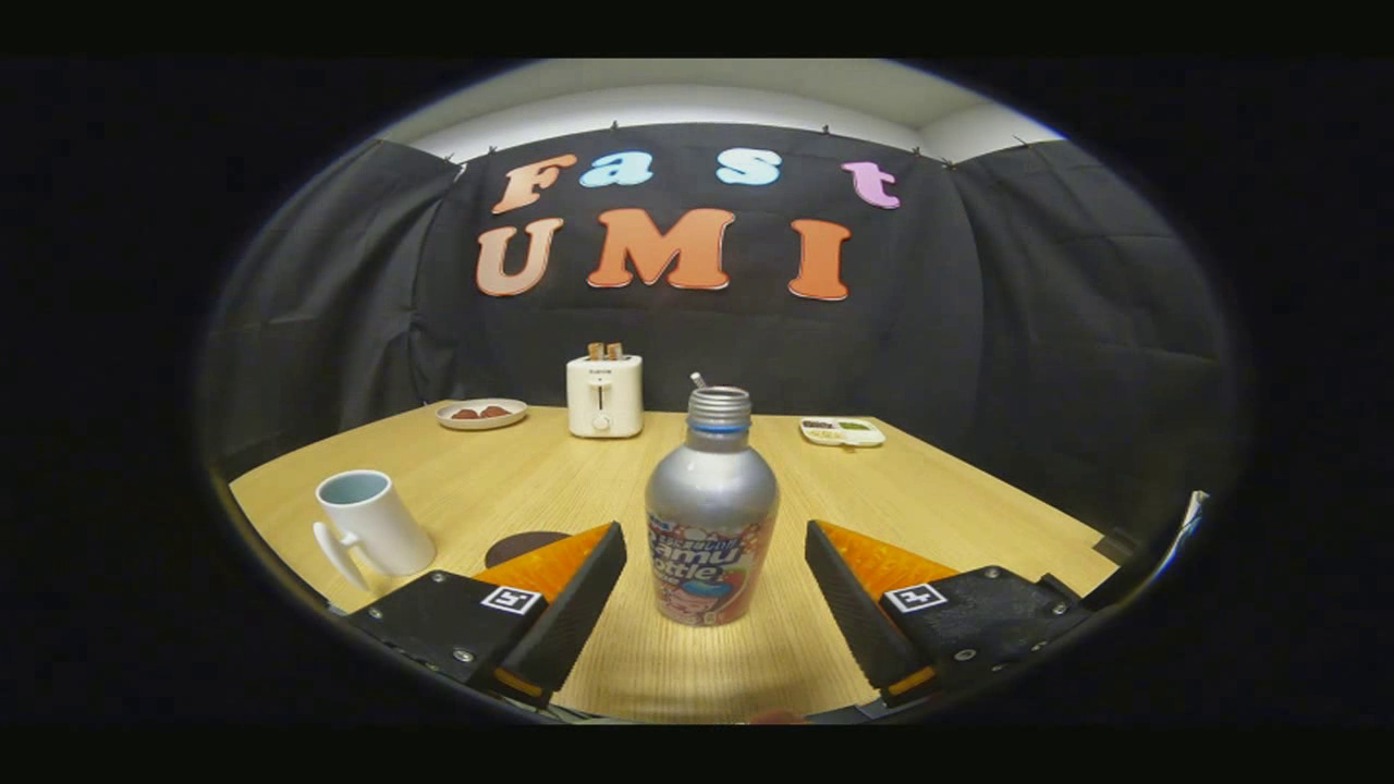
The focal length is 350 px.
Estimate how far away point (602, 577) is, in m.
0.111
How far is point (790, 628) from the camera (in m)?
0.190
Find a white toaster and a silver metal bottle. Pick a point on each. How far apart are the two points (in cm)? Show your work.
White toaster: at (604, 395), depth: about 62.8 cm
Silver metal bottle: at (710, 510), depth: about 16.4 cm
Offset across the image: about 20.1 cm
Depth offset = 62.8 - 16.4 = 46.4 cm
Distance = sqrt(offset across the image^2 + depth offset^2) = sqrt(20.1^2 + 46.4^2) = 50.6 cm
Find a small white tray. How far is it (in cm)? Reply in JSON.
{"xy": [840, 431], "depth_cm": 68.2}
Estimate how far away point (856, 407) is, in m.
0.893
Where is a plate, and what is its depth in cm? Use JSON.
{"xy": [480, 414], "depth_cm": 69.4}
